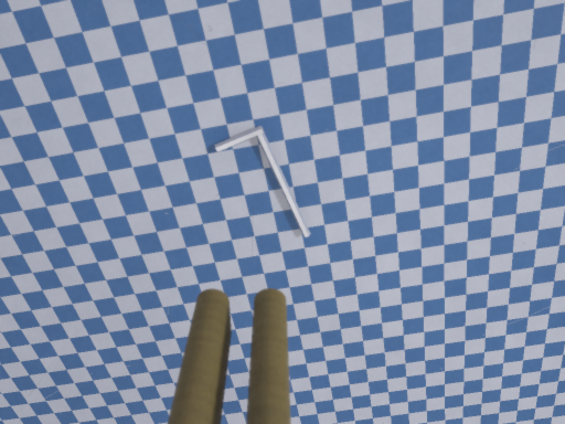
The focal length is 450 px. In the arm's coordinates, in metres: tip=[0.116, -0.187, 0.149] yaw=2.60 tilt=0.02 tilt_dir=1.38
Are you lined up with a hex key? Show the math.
Hex key: pixel (275, 169)
Where the gripper would land: (254, 174)
Offset right in the image ≈ 0.009 m
Offset up in the image ≈ 0.004 m
Image right, in the arm's axes = (cos(yaw), sin(yaw)) = (cos(2.60), sin(2.60)) = (-0.857, 0.516)
Image up, in the arm's axes = (-sin(yaw), cos(yaw)) = (-0.516, -0.857)
Move = offset right × image right + offset up × image up = 0.009 × (-0.857, 0.516) + 0.004 × (-0.516, -0.857) = (-0.010, 0.001) m
Goal = tip + move = (0.116, -0.187) + (-0.010, 0.001) = (0.106, -0.186) m
Length of the move = √((-0.010)² + 0.001²) = 0.010 m
Lined up (within 0.02 m)? 0.010 < 0.02, so yes
